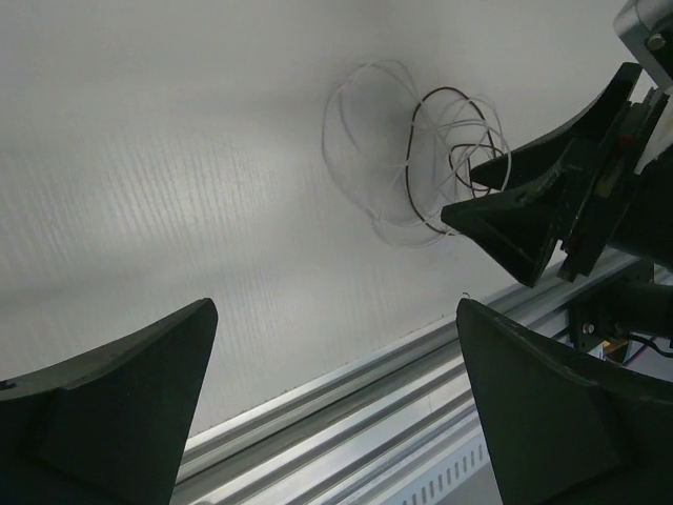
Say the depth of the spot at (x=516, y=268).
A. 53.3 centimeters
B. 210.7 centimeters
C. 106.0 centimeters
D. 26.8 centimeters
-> D
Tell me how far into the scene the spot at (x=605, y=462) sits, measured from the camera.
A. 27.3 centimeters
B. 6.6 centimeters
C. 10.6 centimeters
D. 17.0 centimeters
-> B
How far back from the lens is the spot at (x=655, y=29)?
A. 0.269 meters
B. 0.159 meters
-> B
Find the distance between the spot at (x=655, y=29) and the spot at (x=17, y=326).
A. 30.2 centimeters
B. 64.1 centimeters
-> A
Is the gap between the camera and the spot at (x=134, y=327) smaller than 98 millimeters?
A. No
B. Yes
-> A
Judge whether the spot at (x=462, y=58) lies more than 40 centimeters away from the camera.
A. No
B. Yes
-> A
